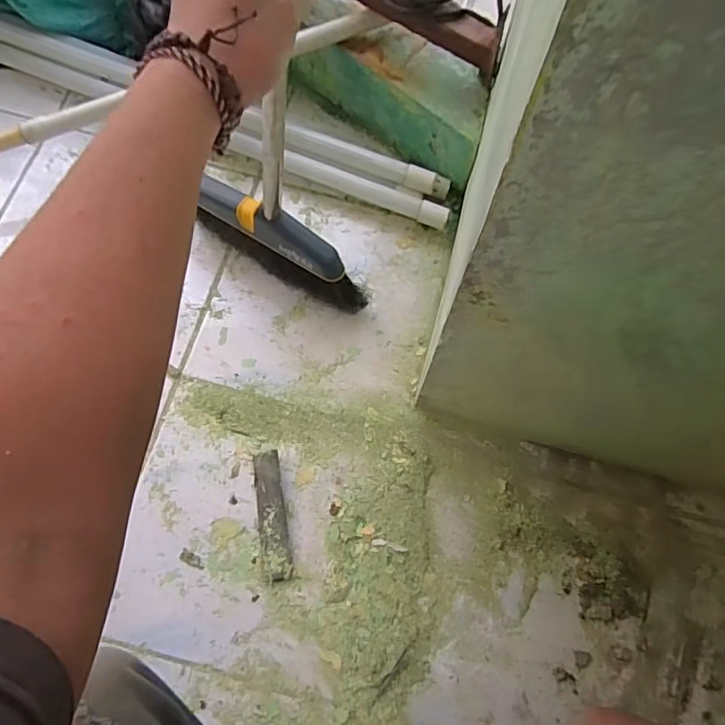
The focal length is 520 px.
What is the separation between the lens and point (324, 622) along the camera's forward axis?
1.819 ft

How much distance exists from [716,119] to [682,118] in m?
0.011

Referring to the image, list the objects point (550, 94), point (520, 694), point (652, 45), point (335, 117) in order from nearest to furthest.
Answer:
point (652, 45) < point (550, 94) < point (520, 694) < point (335, 117)

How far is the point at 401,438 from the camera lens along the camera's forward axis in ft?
2.038

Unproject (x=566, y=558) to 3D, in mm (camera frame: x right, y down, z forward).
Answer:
(237, 228, 579)

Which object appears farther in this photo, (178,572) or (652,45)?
(178,572)

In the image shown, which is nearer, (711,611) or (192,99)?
(192,99)

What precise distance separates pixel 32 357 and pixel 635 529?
2.083 feet

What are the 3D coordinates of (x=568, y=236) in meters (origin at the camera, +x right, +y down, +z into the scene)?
(0.105, -0.063, 0.268)

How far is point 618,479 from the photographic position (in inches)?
24.19

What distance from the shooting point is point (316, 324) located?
0.672 metres

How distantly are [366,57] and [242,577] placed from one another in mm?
647

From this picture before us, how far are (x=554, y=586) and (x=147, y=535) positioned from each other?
46.6cm

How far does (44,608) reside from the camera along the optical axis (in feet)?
0.525

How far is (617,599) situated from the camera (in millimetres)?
566

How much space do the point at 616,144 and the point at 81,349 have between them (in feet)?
0.714

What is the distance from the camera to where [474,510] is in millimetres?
599

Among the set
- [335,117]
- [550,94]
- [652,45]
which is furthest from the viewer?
[335,117]

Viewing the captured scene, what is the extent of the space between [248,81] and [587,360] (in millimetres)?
290

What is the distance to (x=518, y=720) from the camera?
531mm

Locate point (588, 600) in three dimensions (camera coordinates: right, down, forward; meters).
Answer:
(0.259, 0.273, 0.567)

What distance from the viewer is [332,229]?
72.3 cm

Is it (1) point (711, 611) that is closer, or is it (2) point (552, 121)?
(2) point (552, 121)
